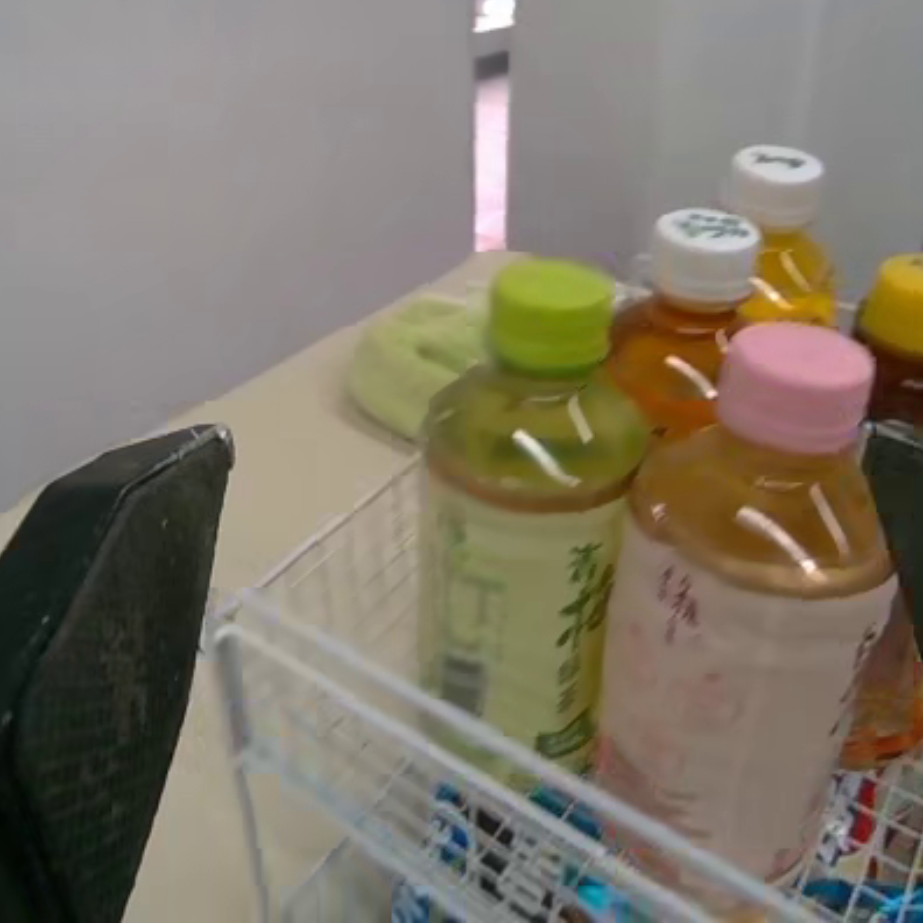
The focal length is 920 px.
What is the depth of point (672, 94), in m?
0.948
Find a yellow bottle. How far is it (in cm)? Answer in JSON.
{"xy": [774, 187], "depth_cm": 30.1}
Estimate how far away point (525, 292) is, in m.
0.226
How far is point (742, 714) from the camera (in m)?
0.214
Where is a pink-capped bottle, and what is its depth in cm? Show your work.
Pixel: (754, 590)
Opposite edges: (622, 547), (877, 630)
Size in pixels = √((877 - 622)² + (630 - 547)²) = 268 px
Real size ≈ 6.1 cm
Depth = focal length · real size / size in pixels = 920 · 6.1 / 268 = 20.9 cm
